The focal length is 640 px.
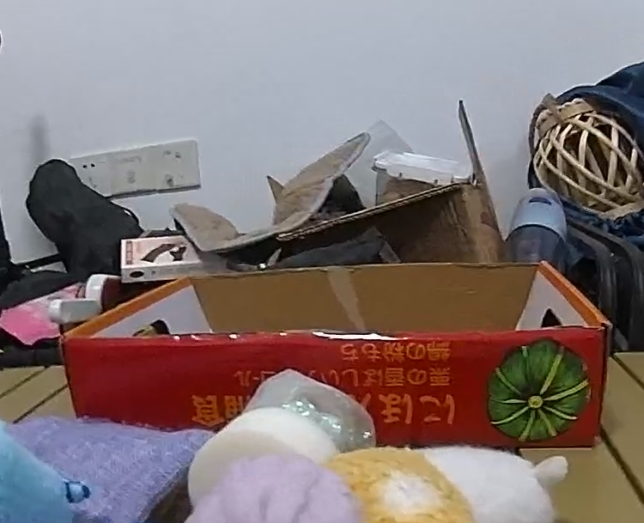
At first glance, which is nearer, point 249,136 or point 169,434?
point 169,434

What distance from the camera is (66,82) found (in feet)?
3.830

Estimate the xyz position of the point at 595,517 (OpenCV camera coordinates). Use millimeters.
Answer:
(132, 114, 265)

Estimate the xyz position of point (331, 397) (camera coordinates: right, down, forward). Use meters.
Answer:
(0.005, 0.064, 0.300)

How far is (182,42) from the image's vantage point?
113.4 cm

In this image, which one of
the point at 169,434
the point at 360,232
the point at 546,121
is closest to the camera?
the point at 169,434

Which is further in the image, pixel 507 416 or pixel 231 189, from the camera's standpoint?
pixel 231 189

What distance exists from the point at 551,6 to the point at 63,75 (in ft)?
3.024

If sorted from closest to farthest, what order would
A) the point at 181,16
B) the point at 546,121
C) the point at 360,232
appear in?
the point at 360,232, the point at 546,121, the point at 181,16

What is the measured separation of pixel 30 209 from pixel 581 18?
1.078 metres

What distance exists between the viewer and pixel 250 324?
1.985 ft

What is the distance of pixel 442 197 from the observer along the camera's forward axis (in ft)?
2.430

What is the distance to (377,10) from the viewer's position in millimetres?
1088

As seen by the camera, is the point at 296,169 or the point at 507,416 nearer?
the point at 507,416

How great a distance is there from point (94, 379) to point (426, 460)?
244 millimetres

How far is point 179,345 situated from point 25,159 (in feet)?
3.314

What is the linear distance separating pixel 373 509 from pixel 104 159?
1.115m

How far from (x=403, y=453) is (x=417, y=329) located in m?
0.362

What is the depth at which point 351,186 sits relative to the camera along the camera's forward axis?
0.864 meters

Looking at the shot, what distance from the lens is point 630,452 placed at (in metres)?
0.331

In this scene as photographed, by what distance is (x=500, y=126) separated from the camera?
42.97 inches

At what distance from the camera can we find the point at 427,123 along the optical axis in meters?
1.107

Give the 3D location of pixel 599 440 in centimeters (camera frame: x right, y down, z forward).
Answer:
(16.9, 10.0, 34.8)
